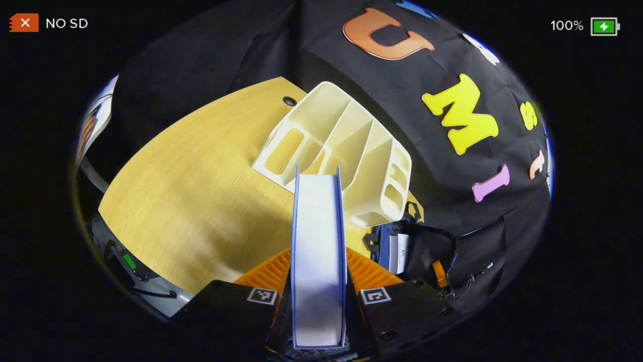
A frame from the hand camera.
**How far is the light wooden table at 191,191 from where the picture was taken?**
22.2 cm.

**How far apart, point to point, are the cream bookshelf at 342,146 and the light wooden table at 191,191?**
38.7 cm.

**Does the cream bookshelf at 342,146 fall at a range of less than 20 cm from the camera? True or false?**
False.

